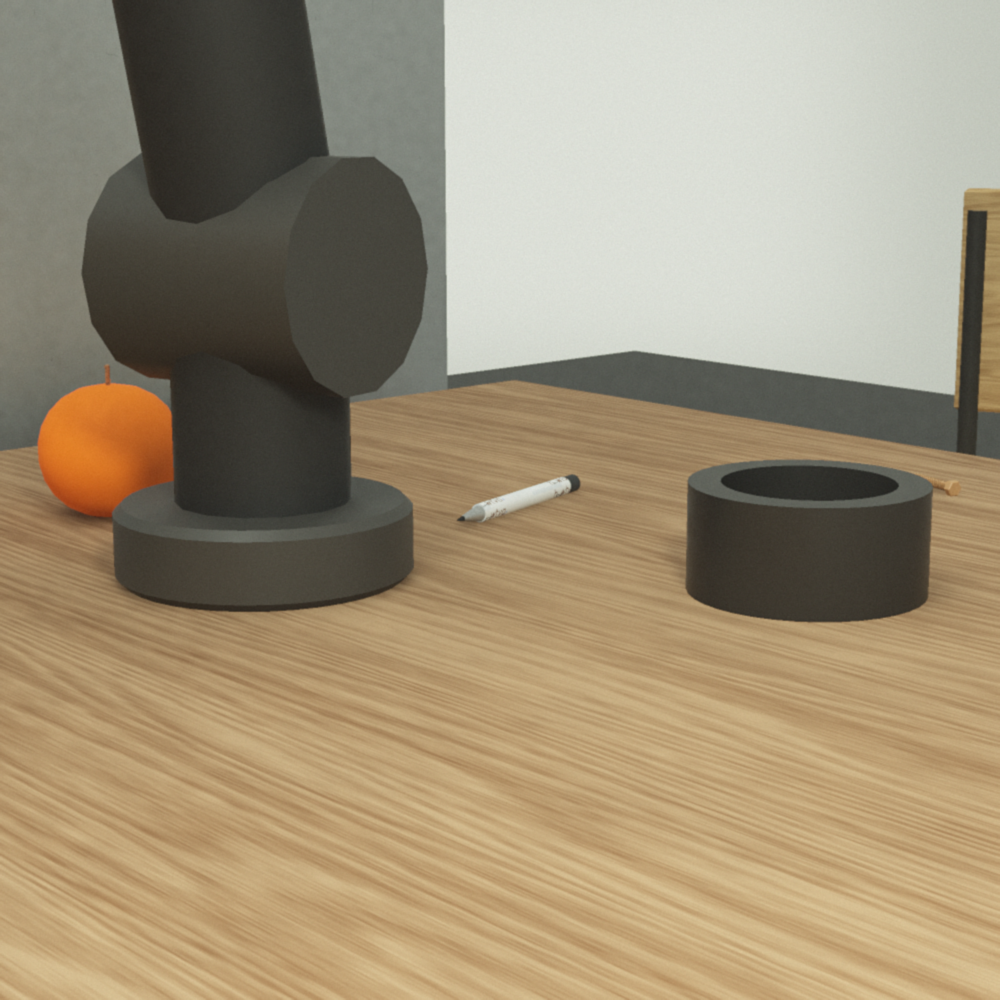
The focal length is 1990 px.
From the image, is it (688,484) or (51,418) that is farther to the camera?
(51,418)

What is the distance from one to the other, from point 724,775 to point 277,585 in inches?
10.12

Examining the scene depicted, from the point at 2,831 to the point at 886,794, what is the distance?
0.27 m

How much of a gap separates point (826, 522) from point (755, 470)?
0.285 feet

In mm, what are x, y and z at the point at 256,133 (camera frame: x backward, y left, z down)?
(-805, 99, -149)

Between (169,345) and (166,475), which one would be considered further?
(166,475)

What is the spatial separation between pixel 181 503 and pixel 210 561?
0.05 m

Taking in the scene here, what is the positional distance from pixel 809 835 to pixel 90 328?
848 millimetres

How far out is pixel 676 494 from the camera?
3.488ft

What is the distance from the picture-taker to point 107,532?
97.8 centimetres

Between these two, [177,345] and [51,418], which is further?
[51,418]

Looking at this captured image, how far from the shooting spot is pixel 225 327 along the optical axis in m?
0.82

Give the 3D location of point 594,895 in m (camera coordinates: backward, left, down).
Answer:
(-0.544, -0.026, 0.108)

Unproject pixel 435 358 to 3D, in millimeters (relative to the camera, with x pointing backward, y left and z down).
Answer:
(-1527, 50, -109)

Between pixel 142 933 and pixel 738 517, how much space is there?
0.37m

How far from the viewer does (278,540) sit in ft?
2.70

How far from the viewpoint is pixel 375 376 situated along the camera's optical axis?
854mm

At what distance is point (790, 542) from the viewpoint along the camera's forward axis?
80.9cm

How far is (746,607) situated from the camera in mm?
823

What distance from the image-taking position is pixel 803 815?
23.72 inches

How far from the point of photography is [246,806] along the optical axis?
611 mm
